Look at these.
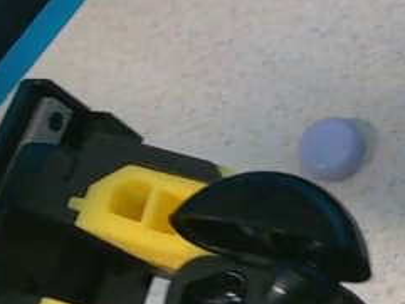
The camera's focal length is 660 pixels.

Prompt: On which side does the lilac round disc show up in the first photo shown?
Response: right

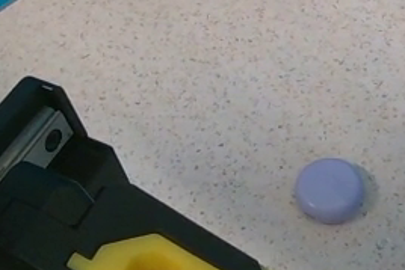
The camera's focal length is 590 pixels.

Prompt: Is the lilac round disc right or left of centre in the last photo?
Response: right

